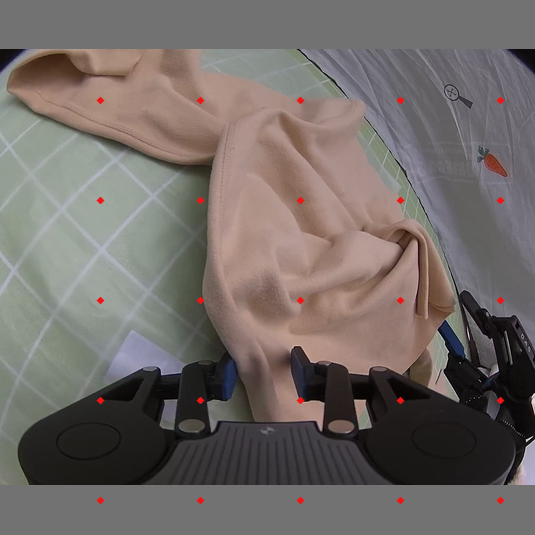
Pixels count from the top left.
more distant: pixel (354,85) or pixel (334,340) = pixel (354,85)
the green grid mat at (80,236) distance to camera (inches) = 4.8
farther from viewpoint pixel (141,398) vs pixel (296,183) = pixel (296,183)
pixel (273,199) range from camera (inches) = 7.0
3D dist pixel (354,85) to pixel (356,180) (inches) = 8.4
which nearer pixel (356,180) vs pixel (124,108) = pixel (124,108)
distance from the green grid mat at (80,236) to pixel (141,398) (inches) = 4.3
